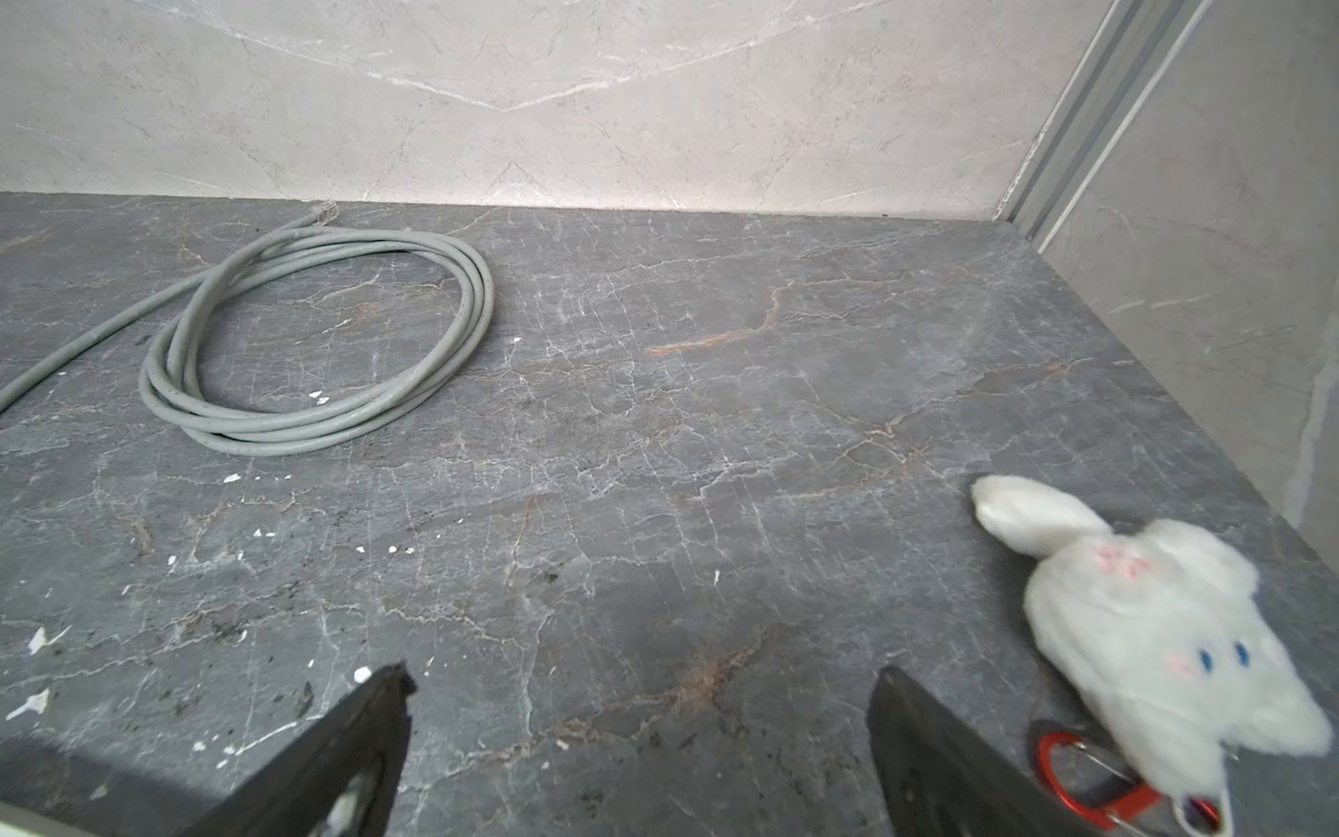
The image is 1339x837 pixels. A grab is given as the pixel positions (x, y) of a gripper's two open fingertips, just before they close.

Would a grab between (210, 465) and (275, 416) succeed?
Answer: Yes

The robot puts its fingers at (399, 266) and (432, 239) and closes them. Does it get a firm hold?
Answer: Yes

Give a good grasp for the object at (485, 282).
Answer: [[125, 413], [220, 375]]

